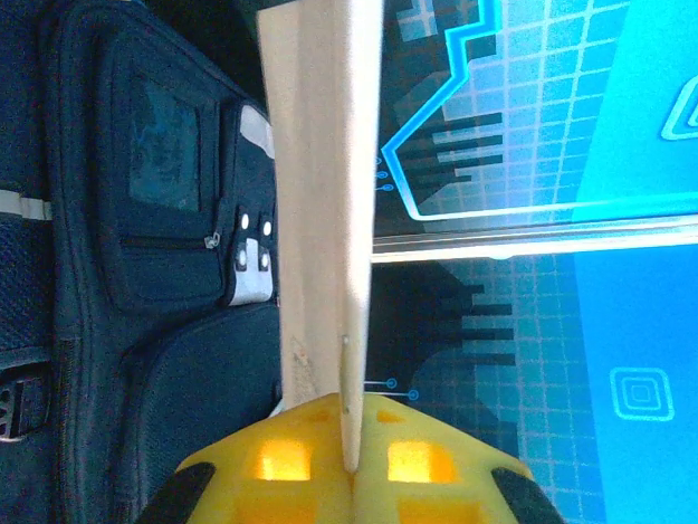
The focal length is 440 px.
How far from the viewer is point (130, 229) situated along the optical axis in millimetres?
252

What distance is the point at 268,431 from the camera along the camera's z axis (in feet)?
0.240

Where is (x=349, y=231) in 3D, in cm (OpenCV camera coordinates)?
(0.0, -0.5, 6.7)

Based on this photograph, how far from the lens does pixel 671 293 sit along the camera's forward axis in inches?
27.09

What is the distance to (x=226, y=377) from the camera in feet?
1.092

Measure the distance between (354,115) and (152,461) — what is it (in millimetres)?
255

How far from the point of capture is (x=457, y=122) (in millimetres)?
538

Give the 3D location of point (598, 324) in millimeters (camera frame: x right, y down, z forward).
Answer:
(409, 103, 711)

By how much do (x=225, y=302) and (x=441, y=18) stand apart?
12.77 inches

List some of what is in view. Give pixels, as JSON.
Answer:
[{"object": "notebook", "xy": [318, 216]}]

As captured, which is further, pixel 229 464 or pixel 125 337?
pixel 125 337

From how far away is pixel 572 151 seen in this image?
1.885 feet

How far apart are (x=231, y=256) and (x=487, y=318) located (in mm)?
548

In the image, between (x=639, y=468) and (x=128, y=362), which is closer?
(x=128, y=362)

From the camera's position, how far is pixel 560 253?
772mm

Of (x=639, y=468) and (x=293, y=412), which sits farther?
(x=639, y=468)

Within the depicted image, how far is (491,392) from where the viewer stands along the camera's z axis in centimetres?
72.8

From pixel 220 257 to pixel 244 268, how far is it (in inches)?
1.68
